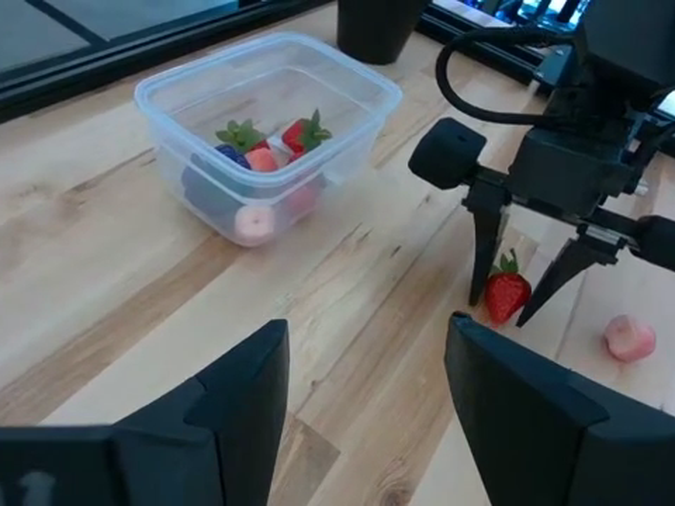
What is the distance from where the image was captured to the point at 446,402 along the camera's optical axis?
0.283 meters

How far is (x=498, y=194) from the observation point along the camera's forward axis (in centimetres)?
29.7

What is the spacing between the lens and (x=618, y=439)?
54 mm

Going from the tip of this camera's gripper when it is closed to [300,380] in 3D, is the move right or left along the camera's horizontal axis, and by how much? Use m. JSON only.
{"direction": "left", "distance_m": 0.029}

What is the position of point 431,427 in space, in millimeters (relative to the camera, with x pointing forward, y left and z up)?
(269, -55, -103)

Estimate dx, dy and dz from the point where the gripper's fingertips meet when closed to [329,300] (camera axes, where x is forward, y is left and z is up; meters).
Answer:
(0.204, 0.012, -0.012)

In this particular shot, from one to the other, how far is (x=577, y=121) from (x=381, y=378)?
186mm

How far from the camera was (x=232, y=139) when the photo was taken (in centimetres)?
35.9

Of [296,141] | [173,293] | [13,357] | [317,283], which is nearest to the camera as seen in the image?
[13,357]

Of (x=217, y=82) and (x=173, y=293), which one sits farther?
(x=217, y=82)

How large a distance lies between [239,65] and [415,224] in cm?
18.7

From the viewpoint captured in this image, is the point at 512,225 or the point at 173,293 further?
the point at 512,225

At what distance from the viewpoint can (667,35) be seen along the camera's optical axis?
20.2cm

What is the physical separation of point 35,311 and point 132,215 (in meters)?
0.092

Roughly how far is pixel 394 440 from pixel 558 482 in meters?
0.211

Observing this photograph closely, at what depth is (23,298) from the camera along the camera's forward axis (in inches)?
10.26

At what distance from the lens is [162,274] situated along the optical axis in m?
0.294

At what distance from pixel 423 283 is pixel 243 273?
13.3 centimetres

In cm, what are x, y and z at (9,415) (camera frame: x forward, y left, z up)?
(21.9, 16.4, -8.1)

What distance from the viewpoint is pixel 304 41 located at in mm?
373

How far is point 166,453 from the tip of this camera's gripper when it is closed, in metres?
0.069

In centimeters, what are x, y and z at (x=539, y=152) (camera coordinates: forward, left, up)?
(25.2, -11.0, 5.5)

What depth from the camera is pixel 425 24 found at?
2.135ft

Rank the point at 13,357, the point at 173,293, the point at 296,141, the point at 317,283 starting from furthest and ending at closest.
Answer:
the point at 296,141 > the point at 317,283 > the point at 173,293 > the point at 13,357

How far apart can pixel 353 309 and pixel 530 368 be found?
0.238 metres

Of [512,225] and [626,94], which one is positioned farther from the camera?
[512,225]

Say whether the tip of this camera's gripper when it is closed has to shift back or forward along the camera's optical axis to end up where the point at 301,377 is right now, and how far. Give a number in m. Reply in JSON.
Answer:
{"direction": "forward", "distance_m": 0.162}
